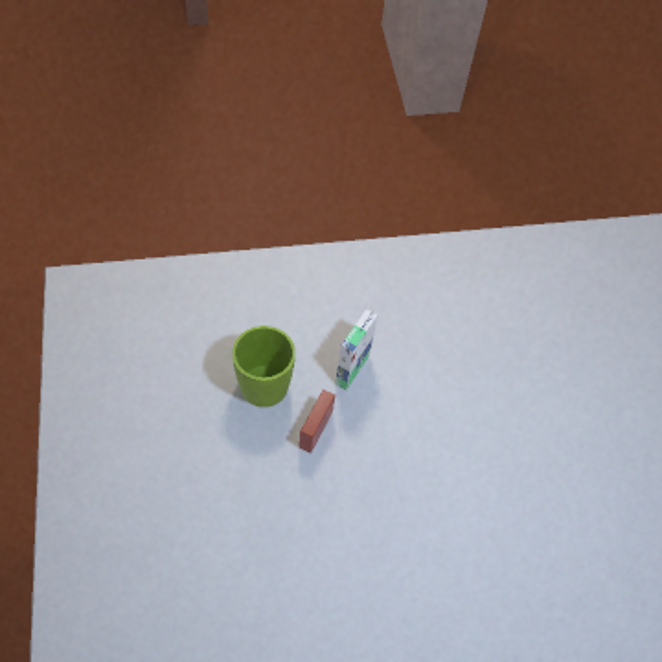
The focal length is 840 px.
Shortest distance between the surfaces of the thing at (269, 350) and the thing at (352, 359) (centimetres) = 5.0
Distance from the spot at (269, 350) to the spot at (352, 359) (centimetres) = 10.7
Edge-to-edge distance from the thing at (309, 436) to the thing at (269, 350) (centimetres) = 3.9
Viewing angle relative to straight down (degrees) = 32
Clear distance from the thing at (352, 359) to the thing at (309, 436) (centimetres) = 3.3
